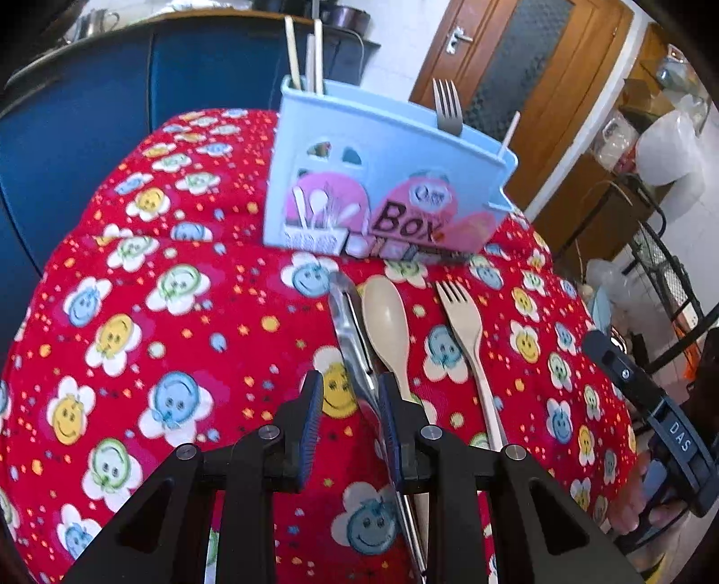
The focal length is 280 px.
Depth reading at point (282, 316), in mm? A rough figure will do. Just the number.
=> 154
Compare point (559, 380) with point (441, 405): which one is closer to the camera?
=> point (441, 405)
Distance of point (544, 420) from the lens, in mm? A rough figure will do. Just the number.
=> 156
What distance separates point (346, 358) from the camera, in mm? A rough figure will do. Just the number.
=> 146
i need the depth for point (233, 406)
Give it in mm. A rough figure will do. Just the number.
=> 120
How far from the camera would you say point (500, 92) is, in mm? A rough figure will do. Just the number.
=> 917
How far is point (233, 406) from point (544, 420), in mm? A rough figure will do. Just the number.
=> 205
